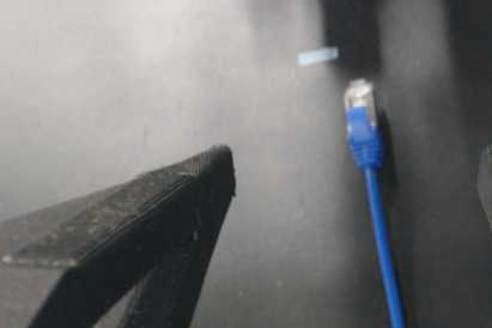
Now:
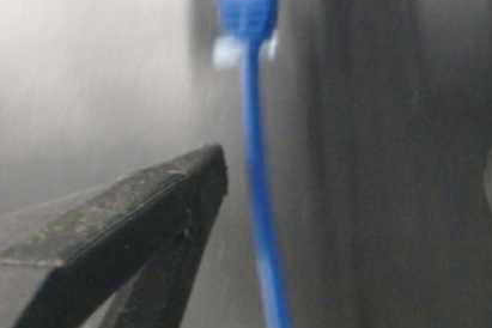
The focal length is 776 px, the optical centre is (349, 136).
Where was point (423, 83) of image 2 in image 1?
[434, 76]
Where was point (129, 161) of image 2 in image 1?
[233, 132]
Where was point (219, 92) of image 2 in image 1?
[295, 87]
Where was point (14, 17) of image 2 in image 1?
[156, 44]
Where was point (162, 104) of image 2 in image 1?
[255, 96]
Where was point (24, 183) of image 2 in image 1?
[160, 149]
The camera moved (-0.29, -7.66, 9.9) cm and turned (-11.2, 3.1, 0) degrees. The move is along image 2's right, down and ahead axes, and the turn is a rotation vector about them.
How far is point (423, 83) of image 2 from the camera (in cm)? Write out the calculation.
Same point in image 1: (434, 76)
Lens distortion: small
Without the rotation = (434, 76) rotated by (11.2, -3.1, 0) degrees = (394, -80)
Shift in y = -80 − 83 = -163 px
Pixels from centre = -80 − 136 = -216 px
Depth = (focal length × move down − pixels from centre × move ahead) / shift = (776 × (-7.66) − (-216) × 9.9) / (-163) = (-5944.16 − (-2138.4)) / (-163) = -3805.76 / (-163) = 23.3 cm
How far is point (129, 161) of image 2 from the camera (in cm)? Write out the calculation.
Same point in image 1: (233, 132)
Lens distortion: small
Without the rotation = (233, 132) rotated by (11.2, -3.1, 0) degrees = (187, -23)
Shift in y = -23 − 161 = -184 px
Pixels from centre = -23 − 136 = -159 px
Depth = (focal length × move down − pixels from centre × move ahead) / shift = (776 × (-7.66) − (-159) × 9.9) / (-184) = (-5944.16 − (-1574.1)) / (-184) = -4370.06 / (-184) = 23.8 cm
